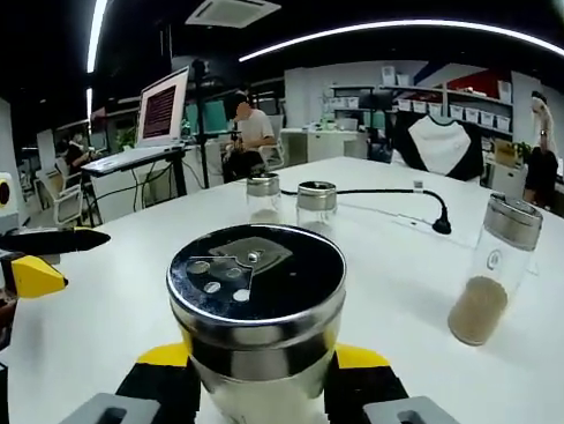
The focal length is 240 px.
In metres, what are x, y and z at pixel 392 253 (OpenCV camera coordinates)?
(0.148, 0.052, 0.298)

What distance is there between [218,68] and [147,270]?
195.3 centimetres

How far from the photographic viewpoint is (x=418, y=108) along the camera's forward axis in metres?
3.85

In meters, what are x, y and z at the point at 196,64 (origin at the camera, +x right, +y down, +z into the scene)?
(-0.608, -1.130, 1.513)

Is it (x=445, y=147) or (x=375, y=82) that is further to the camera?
(x=375, y=82)

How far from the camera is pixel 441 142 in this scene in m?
0.92

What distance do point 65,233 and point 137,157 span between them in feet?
1.40

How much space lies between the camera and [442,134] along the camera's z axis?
922 mm

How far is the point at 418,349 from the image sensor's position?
154 mm

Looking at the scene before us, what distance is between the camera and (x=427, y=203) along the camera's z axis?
0.48m

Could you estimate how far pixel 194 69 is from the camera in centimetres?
153.5

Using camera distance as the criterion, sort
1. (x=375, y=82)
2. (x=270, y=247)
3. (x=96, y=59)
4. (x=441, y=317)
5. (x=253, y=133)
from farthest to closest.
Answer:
(x=375, y=82) → (x=96, y=59) → (x=253, y=133) → (x=441, y=317) → (x=270, y=247)

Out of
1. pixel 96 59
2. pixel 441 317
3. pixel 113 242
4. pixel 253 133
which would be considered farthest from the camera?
pixel 96 59

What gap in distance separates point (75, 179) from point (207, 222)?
329.6 cm

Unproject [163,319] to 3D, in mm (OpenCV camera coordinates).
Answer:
(-112, 100, 194)

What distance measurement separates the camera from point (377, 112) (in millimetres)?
3294

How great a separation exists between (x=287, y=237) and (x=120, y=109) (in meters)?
5.25

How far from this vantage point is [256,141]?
224.1 centimetres

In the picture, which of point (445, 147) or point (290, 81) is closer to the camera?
point (445, 147)

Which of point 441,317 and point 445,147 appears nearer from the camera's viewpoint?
point 441,317

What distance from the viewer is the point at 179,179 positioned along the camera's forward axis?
827 mm

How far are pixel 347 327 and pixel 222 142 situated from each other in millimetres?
2274

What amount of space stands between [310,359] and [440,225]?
0.38 m
